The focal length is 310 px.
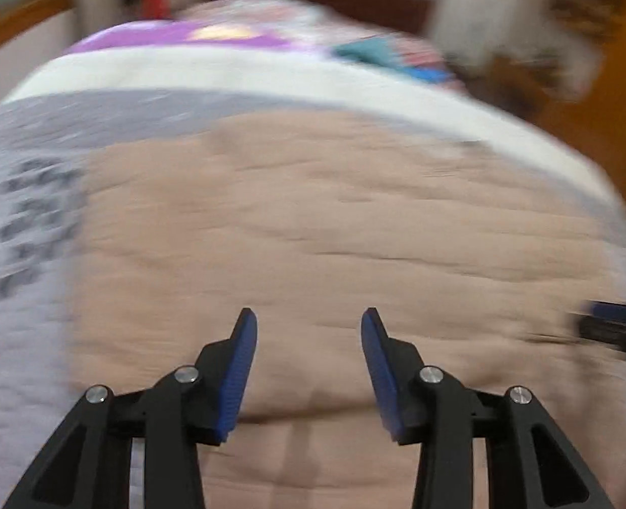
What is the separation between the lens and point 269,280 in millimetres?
213

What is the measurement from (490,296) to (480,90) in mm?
3111

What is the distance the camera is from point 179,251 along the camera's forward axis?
0.23 metres

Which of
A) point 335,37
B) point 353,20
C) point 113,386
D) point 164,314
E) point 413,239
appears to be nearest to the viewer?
point 113,386

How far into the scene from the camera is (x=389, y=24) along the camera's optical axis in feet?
6.77

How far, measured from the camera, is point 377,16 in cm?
202.1

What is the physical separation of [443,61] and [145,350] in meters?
2.80

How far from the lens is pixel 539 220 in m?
0.32

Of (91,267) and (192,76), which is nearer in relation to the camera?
(91,267)

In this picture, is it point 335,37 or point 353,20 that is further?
point 353,20

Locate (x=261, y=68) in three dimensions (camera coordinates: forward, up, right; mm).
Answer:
(448, 312, -86)

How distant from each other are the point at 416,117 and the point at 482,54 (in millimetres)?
2906

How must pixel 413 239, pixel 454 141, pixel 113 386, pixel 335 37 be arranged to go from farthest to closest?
pixel 335 37 > pixel 454 141 > pixel 413 239 > pixel 113 386

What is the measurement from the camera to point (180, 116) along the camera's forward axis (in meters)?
0.33

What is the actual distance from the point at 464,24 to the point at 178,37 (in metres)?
2.71

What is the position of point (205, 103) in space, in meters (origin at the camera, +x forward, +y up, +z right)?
(0.356, 0.199, -0.143)

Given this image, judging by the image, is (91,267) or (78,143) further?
(78,143)

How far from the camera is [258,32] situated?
77.7 centimetres

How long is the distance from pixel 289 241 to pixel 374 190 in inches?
3.97

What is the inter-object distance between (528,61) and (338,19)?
1.83 meters

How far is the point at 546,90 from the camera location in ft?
5.27

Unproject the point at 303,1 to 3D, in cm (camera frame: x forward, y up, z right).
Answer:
(195.4, 212.8, -7.6)

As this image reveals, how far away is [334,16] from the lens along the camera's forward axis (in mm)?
2026
